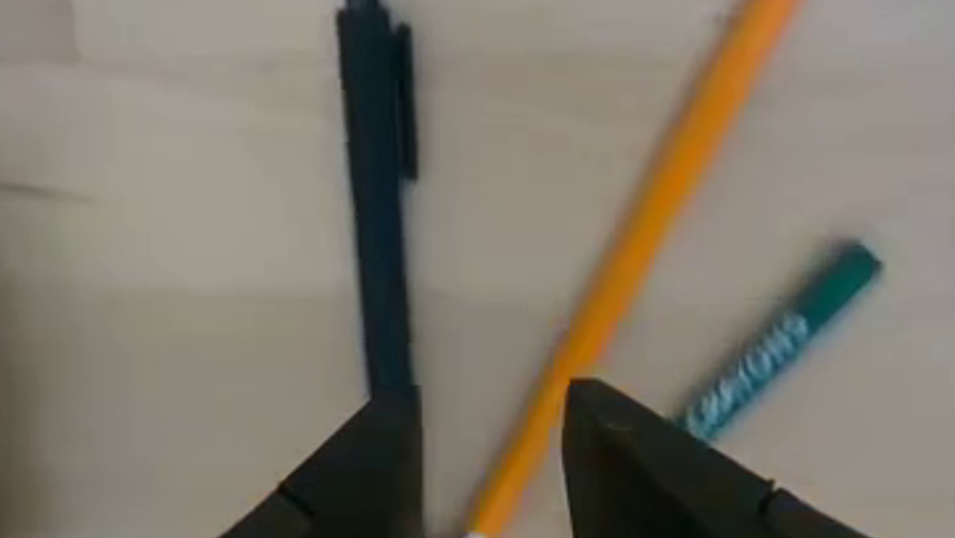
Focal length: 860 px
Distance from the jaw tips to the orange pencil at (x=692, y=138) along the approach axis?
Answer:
It's 6 centimeters.
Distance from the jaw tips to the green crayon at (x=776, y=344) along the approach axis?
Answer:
It's 6 centimeters.
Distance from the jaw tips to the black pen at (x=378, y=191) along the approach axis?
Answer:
It's 7 centimeters.
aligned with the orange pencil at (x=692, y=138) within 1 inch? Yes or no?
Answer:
no
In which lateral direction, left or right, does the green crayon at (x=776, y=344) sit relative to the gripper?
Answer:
Should be right.
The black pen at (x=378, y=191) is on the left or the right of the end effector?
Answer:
That's left.
